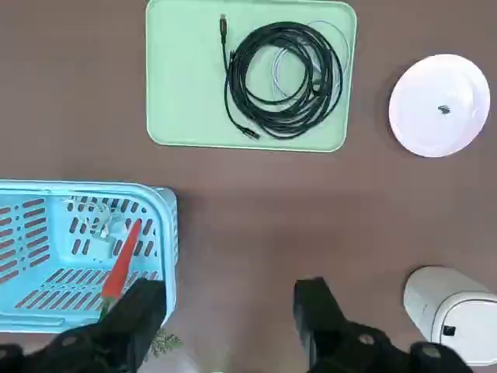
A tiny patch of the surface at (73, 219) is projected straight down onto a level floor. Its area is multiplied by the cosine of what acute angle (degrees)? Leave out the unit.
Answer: 2
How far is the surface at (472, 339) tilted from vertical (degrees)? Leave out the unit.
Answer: 89
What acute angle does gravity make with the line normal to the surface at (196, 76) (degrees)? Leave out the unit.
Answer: 0
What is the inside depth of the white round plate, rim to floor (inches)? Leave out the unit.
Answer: 0.5
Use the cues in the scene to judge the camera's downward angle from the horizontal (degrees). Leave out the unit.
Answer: 80
